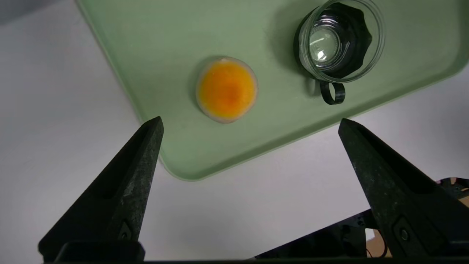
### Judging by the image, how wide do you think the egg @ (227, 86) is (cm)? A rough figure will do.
6 centimetres

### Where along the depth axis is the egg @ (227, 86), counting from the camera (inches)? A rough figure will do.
9 inches

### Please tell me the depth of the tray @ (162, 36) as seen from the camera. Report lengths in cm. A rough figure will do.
24 centimetres

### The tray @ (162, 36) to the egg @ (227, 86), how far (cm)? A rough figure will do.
9 centimetres

